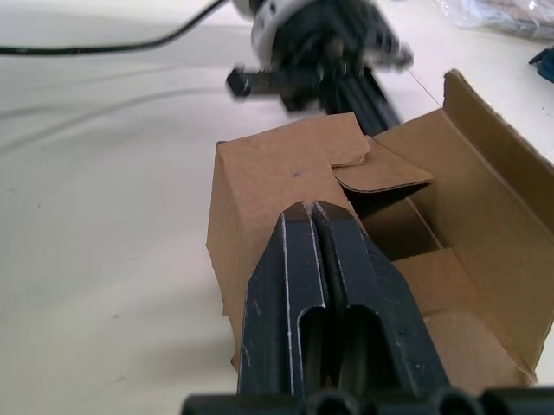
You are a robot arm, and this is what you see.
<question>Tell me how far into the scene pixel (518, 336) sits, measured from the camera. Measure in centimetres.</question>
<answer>9.5 centimetres</answer>
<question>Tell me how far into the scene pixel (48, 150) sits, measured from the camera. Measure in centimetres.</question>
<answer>19.0 centimetres</answer>
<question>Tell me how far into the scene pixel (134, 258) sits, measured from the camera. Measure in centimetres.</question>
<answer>15.9 centimetres</answer>
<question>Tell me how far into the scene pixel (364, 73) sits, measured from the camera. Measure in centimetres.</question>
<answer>18.9 centimetres</answer>
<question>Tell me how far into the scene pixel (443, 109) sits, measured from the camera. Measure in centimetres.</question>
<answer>11.8 centimetres</answer>
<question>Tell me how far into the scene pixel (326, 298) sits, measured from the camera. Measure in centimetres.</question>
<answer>6.2 centimetres</answer>
